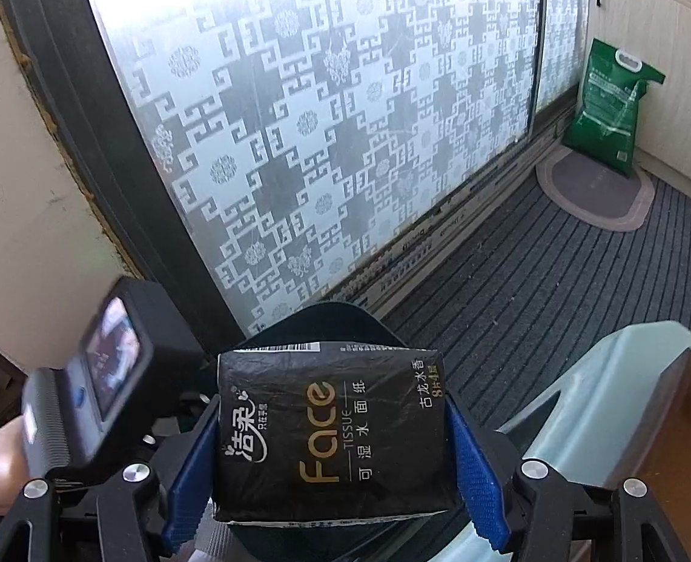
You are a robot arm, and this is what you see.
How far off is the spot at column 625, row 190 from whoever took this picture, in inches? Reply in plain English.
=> Approximately 35.7 inches.
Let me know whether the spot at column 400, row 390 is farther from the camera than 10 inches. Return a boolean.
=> false
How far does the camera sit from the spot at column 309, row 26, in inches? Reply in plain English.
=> Somewhere near 12.3 inches.
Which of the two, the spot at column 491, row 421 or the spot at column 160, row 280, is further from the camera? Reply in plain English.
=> It's the spot at column 491, row 421.
